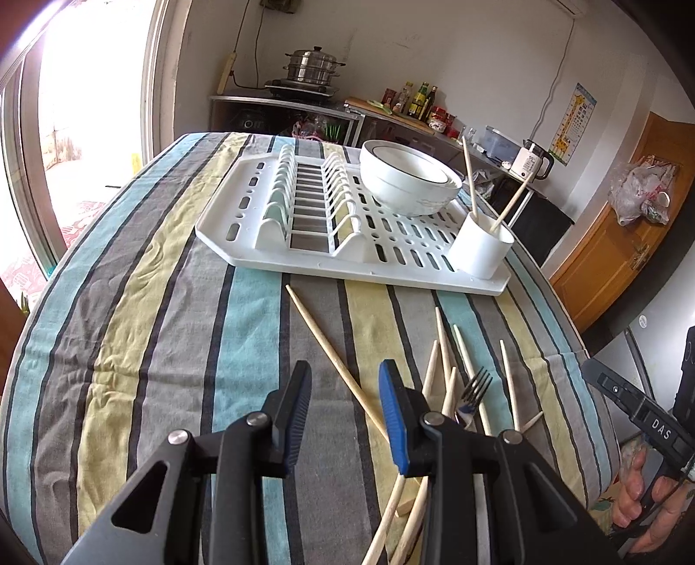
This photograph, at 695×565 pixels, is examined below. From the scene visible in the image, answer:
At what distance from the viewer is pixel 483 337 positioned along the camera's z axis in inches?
10.06

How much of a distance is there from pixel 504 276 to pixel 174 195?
17.92 inches

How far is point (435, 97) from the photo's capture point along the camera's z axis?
1194 millimetres

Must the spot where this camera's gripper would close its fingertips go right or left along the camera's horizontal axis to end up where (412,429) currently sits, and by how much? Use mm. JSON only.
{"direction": "right", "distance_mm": 22}

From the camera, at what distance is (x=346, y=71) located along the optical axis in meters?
1.133

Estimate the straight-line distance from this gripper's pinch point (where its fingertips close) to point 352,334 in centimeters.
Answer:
8.7

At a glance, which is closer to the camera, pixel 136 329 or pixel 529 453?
pixel 529 453

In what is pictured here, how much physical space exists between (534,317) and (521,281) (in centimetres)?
7.6

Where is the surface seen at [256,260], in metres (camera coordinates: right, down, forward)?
(-0.073, -0.032, 0.217)

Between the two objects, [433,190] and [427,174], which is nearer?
[433,190]

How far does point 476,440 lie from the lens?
0.228 ft

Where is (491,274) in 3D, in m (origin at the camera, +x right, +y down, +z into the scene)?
(0.188, -0.032, 0.303)

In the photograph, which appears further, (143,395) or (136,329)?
(136,329)

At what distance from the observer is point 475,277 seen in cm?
30.4

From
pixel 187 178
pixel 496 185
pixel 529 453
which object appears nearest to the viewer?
pixel 529 453

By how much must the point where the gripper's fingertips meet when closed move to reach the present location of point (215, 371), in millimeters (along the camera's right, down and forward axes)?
(-87, 15, 33)

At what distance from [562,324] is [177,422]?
0.510 meters

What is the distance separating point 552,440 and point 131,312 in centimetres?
41.9

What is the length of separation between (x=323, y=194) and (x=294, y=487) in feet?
1.100

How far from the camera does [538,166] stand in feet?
3.302

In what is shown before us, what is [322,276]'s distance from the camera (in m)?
0.250

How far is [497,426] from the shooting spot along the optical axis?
188 millimetres

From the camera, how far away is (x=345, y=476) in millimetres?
141

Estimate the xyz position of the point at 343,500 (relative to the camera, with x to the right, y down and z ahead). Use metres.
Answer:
(0.000, 0.123, 0.130)

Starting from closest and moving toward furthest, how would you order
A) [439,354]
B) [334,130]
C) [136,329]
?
[136,329]
[439,354]
[334,130]

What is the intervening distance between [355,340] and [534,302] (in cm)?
31.7

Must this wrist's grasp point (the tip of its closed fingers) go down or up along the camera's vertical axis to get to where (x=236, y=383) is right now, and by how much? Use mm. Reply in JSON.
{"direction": "down", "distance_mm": 22}
